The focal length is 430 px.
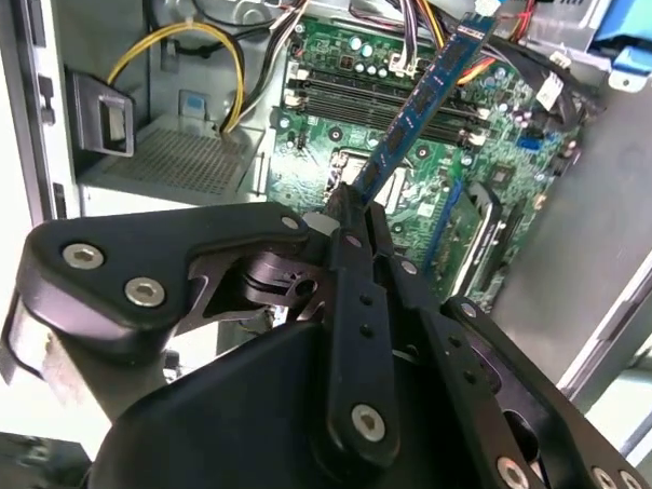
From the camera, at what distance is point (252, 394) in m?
0.069

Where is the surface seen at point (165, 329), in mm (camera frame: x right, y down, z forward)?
(-27, 14, 71)

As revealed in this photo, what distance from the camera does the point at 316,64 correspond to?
1.069 ft

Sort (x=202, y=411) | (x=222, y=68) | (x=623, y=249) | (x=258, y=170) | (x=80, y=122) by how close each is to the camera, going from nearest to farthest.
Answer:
(x=202, y=411) → (x=80, y=122) → (x=623, y=249) → (x=222, y=68) → (x=258, y=170)

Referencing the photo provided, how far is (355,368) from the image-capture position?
75 millimetres

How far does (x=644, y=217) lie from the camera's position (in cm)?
27.1

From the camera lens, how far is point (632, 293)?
247 mm

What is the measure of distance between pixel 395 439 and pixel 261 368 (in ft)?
0.082

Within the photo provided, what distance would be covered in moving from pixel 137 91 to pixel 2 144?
0.145m

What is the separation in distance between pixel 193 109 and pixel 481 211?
24.7cm

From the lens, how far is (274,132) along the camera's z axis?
1.193 ft

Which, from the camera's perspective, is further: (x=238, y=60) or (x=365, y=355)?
(x=238, y=60)

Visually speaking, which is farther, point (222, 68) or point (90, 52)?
point (222, 68)

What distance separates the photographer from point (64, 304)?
0.068 m

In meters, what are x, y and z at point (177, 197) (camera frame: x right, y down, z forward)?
(-0.083, -0.027, 0.239)

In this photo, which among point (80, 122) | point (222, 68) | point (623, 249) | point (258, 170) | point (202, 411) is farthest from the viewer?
point (258, 170)

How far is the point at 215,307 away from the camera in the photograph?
10.6cm

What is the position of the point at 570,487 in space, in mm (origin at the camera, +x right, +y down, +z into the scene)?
(48, 48, 84)

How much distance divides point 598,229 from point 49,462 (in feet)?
8.402

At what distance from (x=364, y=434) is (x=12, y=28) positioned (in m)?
0.216

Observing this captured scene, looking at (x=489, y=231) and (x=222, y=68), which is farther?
(x=222, y=68)

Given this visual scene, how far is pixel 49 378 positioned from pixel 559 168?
384 mm

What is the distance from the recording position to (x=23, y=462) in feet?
6.753
